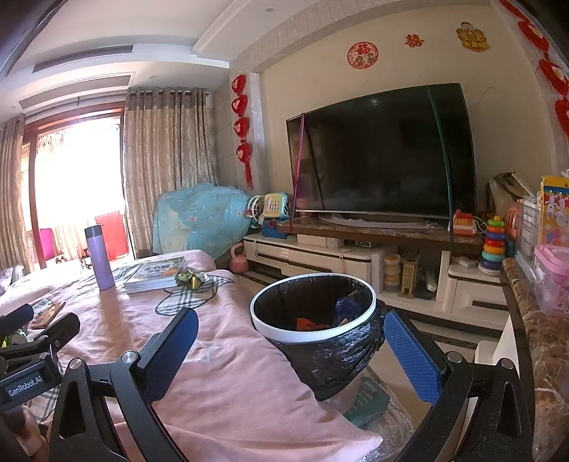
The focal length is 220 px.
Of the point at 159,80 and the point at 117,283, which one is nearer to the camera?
the point at 117,283

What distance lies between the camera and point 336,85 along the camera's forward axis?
1300 millimetres

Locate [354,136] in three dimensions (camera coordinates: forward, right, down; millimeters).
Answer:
(1208, 411, -569)

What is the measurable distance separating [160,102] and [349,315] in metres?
2.88

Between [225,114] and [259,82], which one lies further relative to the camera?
[225,114]

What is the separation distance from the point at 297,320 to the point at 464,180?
0.98 meters

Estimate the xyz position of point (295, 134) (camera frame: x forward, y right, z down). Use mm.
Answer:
(1555, 78, -723)

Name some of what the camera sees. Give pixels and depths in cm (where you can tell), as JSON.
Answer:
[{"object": "bin", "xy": [314, 315], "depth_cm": 40.8}, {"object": "marble counter", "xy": [539, 344]}]

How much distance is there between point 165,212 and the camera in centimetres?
190.8

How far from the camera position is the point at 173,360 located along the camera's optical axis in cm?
7.6

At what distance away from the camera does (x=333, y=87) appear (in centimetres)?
132.2

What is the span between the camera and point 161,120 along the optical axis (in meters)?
2.11

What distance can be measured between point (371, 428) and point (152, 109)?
3.04m

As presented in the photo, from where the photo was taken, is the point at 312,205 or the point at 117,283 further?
the point at 312,205

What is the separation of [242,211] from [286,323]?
1.53 m

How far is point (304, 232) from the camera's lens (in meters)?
1.32

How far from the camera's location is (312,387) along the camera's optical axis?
0.24 metres

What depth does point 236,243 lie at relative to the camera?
1803 millimetres
